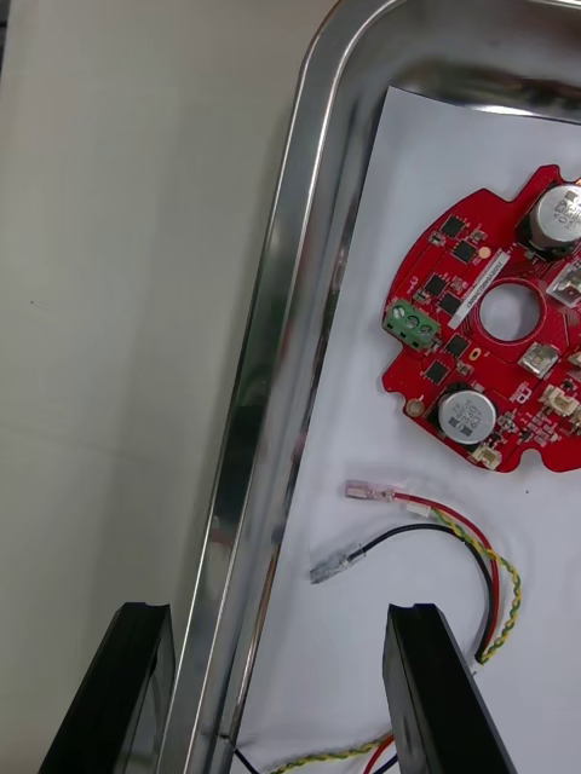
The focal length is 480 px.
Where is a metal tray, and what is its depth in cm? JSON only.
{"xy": [344, 81], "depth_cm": 12.7}
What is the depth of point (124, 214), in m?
0.17
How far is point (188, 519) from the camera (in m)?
0.18
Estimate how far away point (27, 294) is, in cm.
17.6
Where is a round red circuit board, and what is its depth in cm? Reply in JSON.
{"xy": [436, 299], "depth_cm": 15.3}
